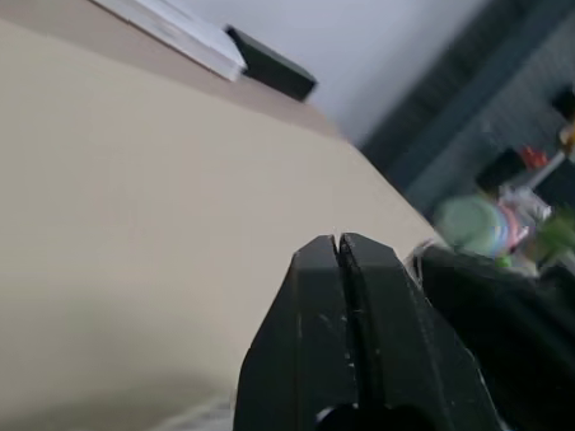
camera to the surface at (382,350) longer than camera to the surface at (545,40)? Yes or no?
no

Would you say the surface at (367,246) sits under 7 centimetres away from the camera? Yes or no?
no

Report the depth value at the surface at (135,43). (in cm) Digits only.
46.6

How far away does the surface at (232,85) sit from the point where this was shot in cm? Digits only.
57.7

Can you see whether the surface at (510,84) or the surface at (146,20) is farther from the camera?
surface at (510,84)

